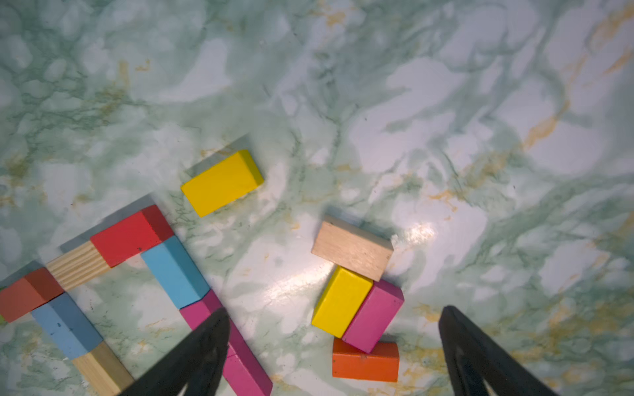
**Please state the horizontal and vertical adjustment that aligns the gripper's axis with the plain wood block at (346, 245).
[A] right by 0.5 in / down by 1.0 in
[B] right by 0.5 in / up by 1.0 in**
A

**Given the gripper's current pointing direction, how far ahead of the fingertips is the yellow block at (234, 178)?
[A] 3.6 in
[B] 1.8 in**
A

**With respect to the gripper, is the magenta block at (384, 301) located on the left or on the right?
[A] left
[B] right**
B

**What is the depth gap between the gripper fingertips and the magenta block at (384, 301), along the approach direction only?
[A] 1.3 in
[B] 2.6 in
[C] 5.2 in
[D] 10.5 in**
B

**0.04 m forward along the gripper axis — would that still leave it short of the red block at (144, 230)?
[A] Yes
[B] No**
A

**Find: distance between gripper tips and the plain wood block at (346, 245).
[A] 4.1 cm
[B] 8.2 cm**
B

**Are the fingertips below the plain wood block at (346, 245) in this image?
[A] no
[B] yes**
B

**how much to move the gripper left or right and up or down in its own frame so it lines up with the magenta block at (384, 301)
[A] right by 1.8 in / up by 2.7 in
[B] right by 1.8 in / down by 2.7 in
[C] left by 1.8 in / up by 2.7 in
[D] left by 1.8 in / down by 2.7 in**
B

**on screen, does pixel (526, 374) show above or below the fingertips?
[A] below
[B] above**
A

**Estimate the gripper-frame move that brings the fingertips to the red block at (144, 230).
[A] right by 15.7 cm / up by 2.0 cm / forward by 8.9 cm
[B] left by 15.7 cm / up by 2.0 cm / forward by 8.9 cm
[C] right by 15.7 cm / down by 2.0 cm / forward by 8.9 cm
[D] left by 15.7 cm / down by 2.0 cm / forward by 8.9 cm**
D

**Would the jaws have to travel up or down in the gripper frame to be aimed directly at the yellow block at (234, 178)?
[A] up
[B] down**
A

